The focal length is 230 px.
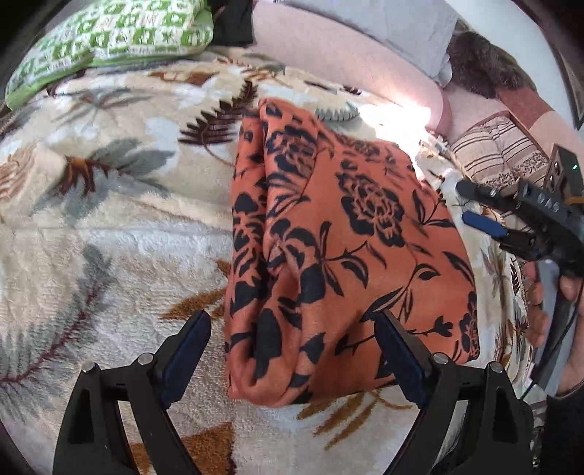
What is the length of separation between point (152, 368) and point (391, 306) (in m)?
0.131

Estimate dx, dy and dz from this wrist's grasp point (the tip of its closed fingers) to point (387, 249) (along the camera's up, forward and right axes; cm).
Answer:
(3.6, 1.4, 6.6)

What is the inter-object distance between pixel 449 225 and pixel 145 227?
0.934 feet

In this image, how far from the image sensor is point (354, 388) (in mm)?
96

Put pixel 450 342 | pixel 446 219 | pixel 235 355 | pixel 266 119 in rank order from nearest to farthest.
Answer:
pixel 235 355 < pixel 450 342 < pixel 266 119 < pixel 446 219

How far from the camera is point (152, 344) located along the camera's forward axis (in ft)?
0.342

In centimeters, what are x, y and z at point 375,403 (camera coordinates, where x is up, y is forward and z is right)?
(-11.2, 12.9, 6.2)

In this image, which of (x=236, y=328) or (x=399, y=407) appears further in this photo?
(x=399, y=407)

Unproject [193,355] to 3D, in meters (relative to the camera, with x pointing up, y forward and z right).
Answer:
(-0.046, 0.084, -0.043)

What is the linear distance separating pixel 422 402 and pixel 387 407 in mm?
104

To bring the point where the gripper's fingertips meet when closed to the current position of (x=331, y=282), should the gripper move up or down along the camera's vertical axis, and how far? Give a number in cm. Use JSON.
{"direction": "up", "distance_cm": 2.0}

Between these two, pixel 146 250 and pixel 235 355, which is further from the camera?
pixel 146 250

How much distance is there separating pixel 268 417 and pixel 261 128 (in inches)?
8.26

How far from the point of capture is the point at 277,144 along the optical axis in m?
0.142

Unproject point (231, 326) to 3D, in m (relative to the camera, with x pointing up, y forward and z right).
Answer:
(-0.032, 0.089, -0.026)

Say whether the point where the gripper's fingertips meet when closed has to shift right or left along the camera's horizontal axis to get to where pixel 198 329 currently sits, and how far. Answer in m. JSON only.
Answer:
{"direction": "left", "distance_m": 0.042}

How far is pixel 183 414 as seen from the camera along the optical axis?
0.293 feet

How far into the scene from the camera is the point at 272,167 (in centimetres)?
13.2

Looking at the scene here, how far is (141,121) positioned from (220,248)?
201 millimetres

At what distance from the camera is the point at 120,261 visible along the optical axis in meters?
0.118

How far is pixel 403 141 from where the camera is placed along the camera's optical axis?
0.414 metres

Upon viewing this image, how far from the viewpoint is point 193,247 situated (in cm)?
14.4

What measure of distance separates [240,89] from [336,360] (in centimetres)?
37.2

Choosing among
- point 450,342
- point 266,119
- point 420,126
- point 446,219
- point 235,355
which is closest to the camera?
point 235,355

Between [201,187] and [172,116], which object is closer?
[201,187]

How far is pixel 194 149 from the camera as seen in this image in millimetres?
192

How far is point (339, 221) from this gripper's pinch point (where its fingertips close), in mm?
61
